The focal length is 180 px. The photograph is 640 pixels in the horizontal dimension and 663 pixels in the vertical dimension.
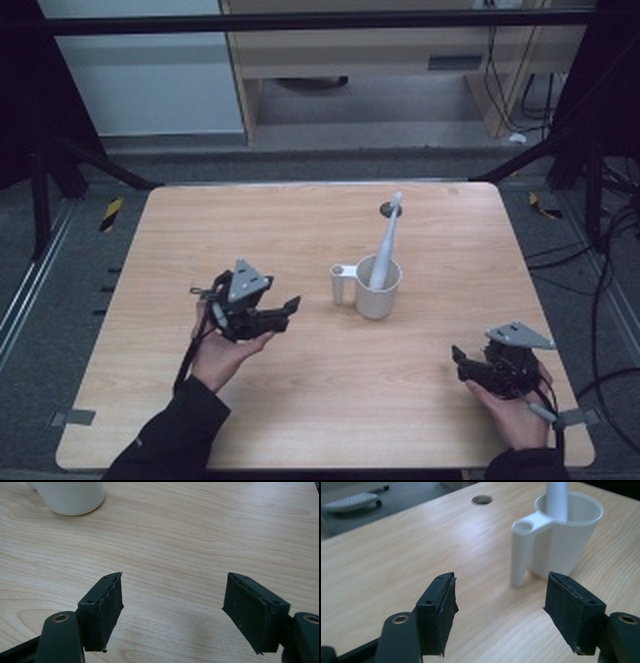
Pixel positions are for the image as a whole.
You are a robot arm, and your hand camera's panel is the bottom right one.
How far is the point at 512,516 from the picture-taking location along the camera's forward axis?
1.225 ft

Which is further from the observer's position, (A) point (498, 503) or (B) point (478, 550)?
(A) point (498, 503)

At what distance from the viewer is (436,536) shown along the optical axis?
1.105 feet

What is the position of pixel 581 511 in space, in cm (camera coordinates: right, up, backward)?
(12.9, 7.8, -22.6)

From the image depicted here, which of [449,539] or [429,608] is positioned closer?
[429,608]

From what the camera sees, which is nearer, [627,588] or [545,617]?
[545,617]

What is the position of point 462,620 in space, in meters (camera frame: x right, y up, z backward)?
(-0.022, -0.059, -0.221)

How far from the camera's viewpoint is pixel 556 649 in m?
0.192

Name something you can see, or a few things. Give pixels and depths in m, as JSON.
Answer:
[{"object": "toothbrush stem", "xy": [556, 497], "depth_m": 0.206}, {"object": "cup", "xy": [558, 538], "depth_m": 0.208}]

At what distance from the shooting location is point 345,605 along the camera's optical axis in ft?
0.796

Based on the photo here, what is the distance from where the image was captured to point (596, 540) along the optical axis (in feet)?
1.018

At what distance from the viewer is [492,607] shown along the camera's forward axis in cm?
23.1

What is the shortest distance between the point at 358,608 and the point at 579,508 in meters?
0.318

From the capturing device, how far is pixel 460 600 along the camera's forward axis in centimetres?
24.0

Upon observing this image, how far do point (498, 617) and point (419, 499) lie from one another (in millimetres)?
1713

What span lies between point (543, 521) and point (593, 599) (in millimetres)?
141

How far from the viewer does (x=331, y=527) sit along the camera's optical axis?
1410 millimetres

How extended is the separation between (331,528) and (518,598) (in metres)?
1.731
